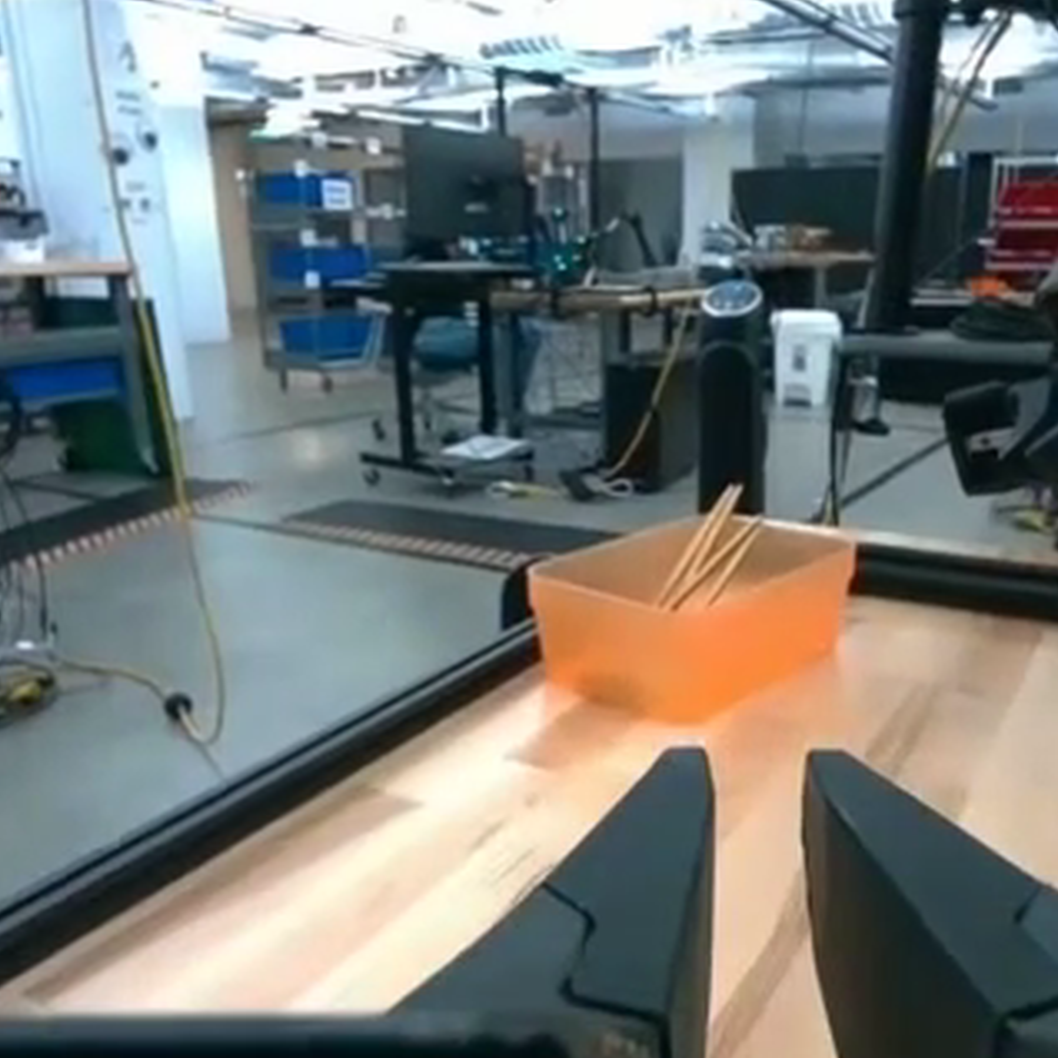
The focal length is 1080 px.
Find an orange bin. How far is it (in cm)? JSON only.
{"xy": [647, 660], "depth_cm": 57.5}
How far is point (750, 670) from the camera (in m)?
0.608
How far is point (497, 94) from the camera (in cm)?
530.0
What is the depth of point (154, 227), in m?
5.224
